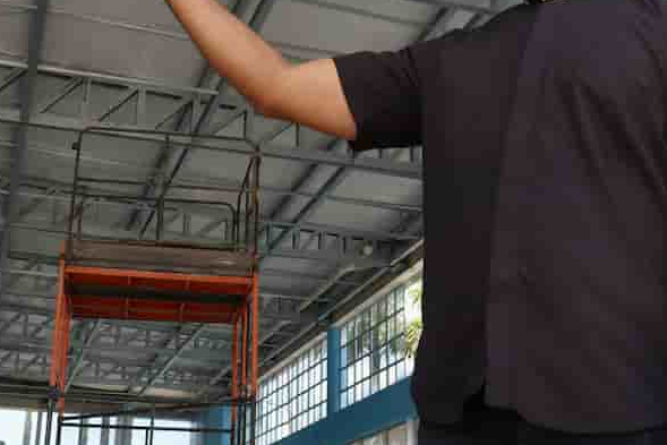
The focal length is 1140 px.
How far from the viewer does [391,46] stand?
1242 cm

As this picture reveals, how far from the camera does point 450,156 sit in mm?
1360

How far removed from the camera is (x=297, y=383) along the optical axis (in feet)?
80.0

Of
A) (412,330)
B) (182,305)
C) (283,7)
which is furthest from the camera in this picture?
(412,330)

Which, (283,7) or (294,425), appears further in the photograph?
(294,425)

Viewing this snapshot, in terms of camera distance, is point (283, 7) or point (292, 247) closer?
point (283, 7)

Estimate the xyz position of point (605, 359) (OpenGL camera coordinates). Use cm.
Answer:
(27, -14, -115)

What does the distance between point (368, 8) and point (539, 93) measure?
34.4ft

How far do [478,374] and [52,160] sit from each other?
15284 mm

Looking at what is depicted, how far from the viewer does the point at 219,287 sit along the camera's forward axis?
846 centimetres

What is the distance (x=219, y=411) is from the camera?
29.9 metres

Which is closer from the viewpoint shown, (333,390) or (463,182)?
(463,182)

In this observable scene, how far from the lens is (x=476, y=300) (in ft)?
4.07

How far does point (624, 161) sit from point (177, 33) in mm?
11232

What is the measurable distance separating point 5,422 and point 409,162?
17841mm

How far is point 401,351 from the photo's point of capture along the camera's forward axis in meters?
18.5

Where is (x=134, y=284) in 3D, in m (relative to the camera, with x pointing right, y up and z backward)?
(-1.46, -0.45, -8.51)

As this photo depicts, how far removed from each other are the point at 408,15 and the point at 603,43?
34.8 feet

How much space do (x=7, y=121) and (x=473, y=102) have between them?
11.5 metres

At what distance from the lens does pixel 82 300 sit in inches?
358

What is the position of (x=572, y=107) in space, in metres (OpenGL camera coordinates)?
(0.27, 0.13, -1.29)

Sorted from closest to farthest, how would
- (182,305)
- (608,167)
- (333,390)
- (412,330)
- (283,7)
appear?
(608,167) → (182,305) → (283,7) → (412,330) → (333,390)

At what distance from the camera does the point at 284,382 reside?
25.4 m
